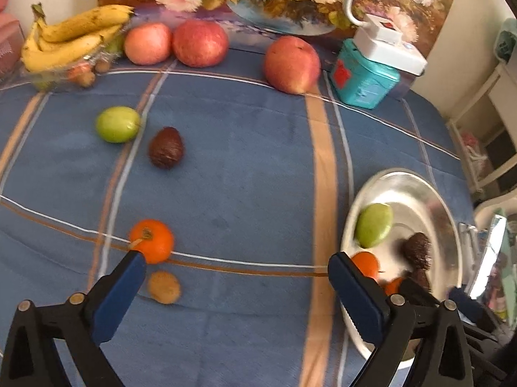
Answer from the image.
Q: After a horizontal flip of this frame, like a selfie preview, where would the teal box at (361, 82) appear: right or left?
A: left
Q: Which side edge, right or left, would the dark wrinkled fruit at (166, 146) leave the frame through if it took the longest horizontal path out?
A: right
